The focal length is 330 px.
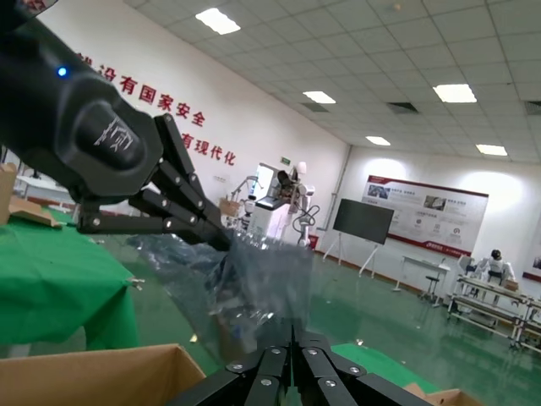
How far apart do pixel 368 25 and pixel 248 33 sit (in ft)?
7.435

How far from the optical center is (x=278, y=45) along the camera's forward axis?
600.3 cm

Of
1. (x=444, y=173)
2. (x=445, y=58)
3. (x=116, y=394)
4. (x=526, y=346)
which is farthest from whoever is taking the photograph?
(x=444, y=173)

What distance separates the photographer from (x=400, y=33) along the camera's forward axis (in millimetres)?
4630

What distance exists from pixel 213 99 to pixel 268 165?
2289mm

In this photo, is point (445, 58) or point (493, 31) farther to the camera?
point (445, 58)

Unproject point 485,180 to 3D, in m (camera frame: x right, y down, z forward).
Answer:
(5.266, -0.607, 8.103)

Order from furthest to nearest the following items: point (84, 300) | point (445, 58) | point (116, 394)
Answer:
point (445, 58) > point (84, 300) > point (116, 394)

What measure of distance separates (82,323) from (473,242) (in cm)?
873.4

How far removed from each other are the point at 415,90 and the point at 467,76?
3.384 ft

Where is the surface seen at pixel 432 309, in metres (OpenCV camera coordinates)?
(3.327, 2.179, 6.837)

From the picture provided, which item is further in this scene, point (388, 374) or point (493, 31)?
point (493, 31)

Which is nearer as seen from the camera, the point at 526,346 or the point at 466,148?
the point at 526,346

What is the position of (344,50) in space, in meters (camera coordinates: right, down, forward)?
(1.203, -2.583, 5.495)

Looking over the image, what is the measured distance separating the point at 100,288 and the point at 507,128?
7.590m

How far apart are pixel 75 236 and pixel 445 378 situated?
368.0cm

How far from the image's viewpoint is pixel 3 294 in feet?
3.257

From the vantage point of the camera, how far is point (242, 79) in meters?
8.219

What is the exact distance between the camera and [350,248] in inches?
358.48

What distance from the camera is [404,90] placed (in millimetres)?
6206

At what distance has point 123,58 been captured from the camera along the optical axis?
21.248 feet

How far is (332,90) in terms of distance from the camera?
7181 millimetres

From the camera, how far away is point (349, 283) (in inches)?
276.53
